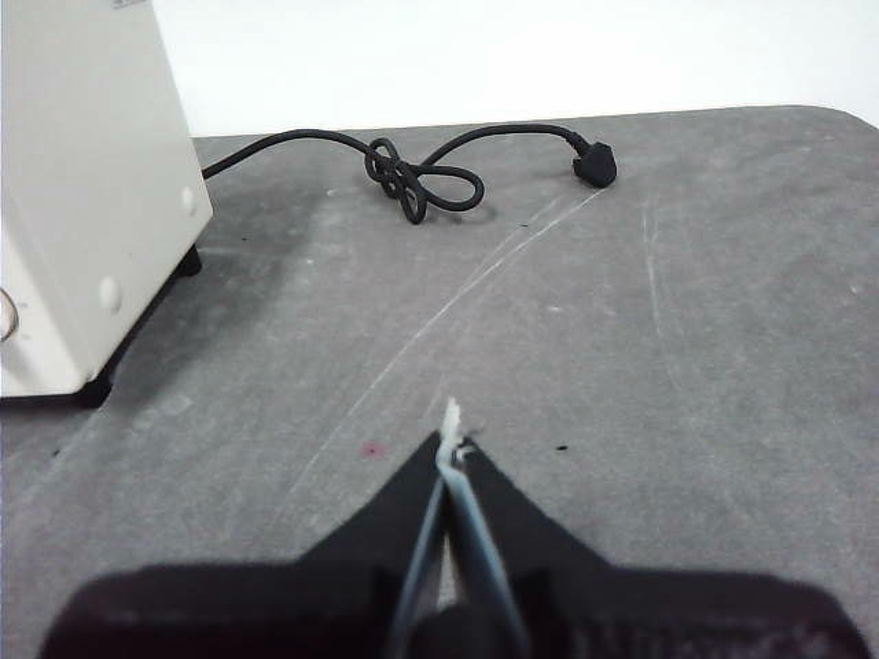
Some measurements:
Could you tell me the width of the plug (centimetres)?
Approximately 3.5cm

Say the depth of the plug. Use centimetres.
Approximately 51.6cm

